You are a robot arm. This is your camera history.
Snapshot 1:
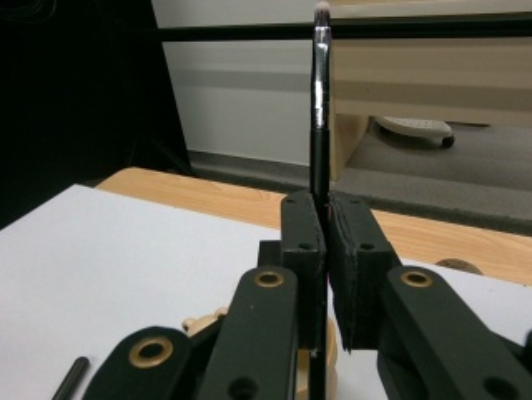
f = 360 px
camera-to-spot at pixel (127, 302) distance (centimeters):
36.0
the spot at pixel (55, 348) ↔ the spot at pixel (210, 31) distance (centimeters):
107.2
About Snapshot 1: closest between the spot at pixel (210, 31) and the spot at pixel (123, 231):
spot at pixel (123, 231)
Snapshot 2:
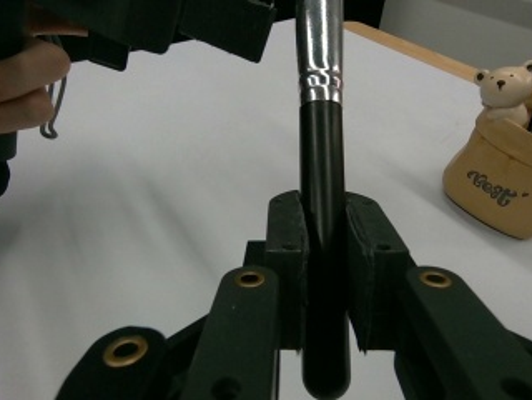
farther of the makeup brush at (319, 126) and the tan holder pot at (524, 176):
tan holder pot
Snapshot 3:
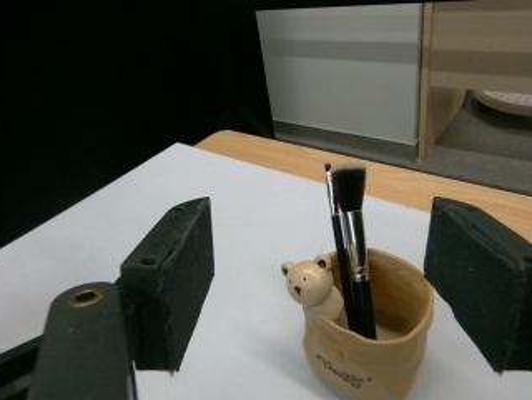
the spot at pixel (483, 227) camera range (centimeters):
8.0
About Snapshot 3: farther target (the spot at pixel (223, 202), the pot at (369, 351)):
spot at pixel (223, 202)
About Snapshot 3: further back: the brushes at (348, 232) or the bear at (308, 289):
brushes
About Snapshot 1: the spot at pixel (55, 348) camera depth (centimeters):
32.6
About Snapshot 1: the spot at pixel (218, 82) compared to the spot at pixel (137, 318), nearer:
spot at pixel (137, 318)
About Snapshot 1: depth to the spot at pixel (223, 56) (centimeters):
149.8
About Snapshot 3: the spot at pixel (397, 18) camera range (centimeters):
123.9
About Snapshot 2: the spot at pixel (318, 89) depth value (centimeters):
8.2
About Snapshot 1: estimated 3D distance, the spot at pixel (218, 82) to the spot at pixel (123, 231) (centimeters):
124.6
